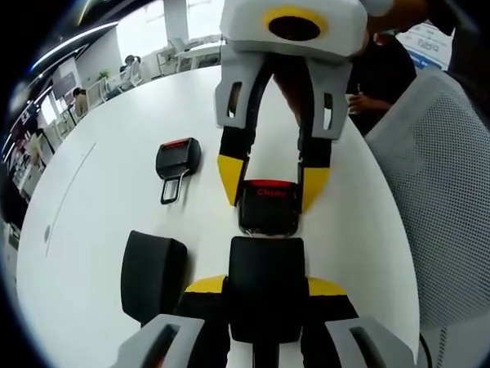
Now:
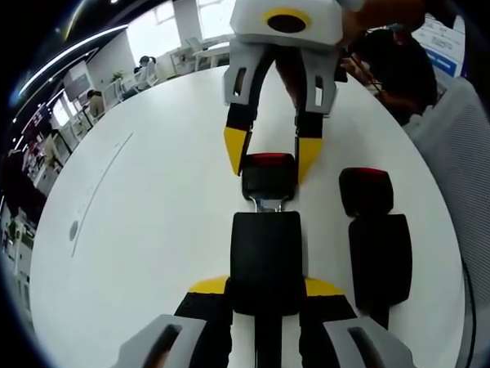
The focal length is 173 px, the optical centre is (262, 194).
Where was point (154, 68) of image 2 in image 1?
[139, 67]
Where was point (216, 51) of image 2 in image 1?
[198, 52]
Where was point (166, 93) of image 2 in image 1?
[130, 101]
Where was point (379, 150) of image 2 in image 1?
hidden
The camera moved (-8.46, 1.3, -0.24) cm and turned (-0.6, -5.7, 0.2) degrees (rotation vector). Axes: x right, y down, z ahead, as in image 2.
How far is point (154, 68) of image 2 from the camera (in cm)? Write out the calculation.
Same point in image 1: (139, 67)
Lens distortion: too large to triangulate
Estimated depth ≈ 244.3 cm
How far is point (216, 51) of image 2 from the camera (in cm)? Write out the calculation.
Same point in image 1: (198, 52)
Lens distortion: too large to triangulate
Estimated depth ≈ 154.8 cm
